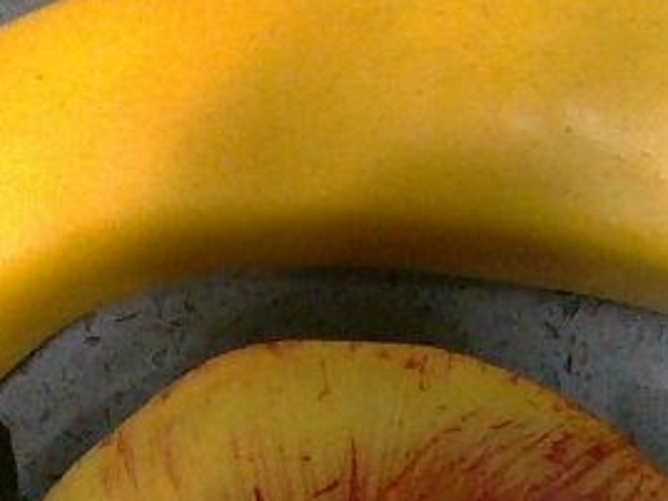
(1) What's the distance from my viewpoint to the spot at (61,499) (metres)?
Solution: Roughly 0.077 m
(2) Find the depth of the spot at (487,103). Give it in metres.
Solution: Roughly 0.109 m
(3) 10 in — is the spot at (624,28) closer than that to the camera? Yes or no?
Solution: Yes
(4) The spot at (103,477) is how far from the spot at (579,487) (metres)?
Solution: Roughly 0.035 m
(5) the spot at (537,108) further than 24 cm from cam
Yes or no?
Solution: No
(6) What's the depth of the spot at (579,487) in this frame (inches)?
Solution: Roughly 2.9 in
